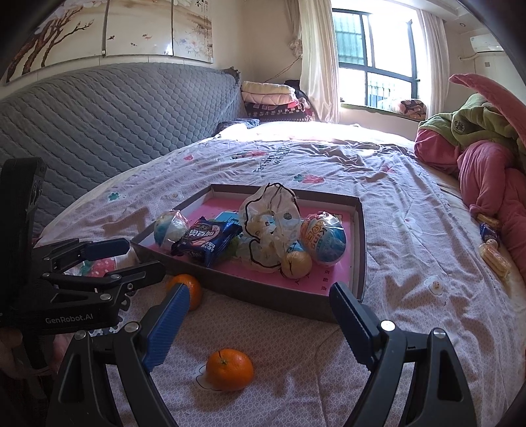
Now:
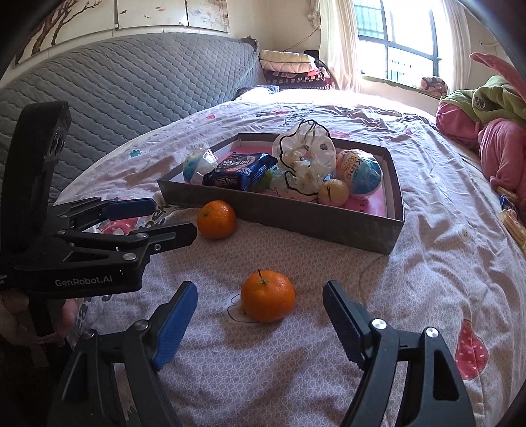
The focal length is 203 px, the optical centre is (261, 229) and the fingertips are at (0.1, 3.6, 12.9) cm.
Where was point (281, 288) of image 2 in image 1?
[239, 368]
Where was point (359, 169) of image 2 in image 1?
[323, 240]
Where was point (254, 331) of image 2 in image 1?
[219, 398]
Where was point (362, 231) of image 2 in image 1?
[320, 307]
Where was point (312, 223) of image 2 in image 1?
[272, 300]
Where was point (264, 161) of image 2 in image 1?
[228, 231]
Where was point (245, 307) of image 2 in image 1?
[209, 379]
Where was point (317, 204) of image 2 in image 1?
[276, 283]
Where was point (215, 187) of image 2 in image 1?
[182, 259]
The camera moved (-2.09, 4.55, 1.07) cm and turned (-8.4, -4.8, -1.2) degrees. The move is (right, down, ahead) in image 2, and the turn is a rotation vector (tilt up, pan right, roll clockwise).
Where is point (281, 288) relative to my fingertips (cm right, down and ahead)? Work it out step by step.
Same point in image 1: (239, 368)
Lens distortion: too large to triangulate
Estimated depth: about 13.1 cm
Right of the camera = (x - centre x) * depth / focal length = (281 - 261) * 13.1 / 203 = 1.3 cm
Down from the camera = (y - centre y) * depth / focal length = (288 - 229) * 13.1 / 203 = 3.8 cm
From the fingertips = (right, down, depth) - fingertips = (1.3, 3.8, 13.1) - (0.1, 3.6, 12.9) = (1.2, 0.2, 0.2) cm
Is that point where the fingertips would close? yes
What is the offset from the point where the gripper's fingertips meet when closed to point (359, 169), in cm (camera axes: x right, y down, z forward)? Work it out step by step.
Same point in image 1: (323, 240)
Lens distortion: too large to triangulate
Estimated depth: about 18.6 cm
Right of the camera: about 10.3 cm
Down from the camera: about -6.2 cm
From the fingertips = (right, down, depth) - fingertips = (10.3, -6.2, 18.6) - (0.1, 3.6, 12.9) = (10.2, -9.8, 5.7) cm
Is that point where the fingertips would close? no
